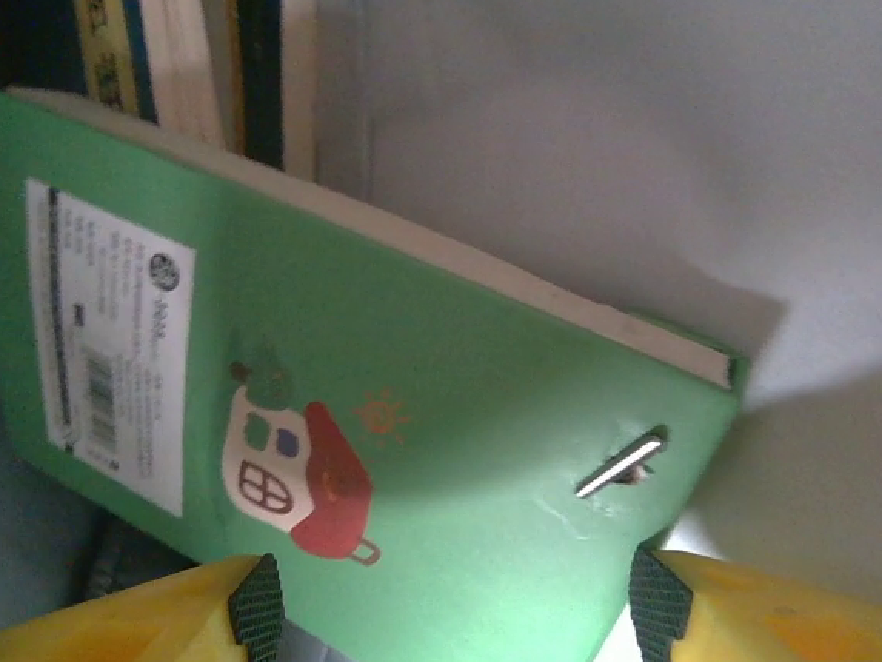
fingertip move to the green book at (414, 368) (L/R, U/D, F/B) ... Left: 0.7cm, up: 2.7cm, forward: 2.0cm.
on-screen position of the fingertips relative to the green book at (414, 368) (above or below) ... Below.
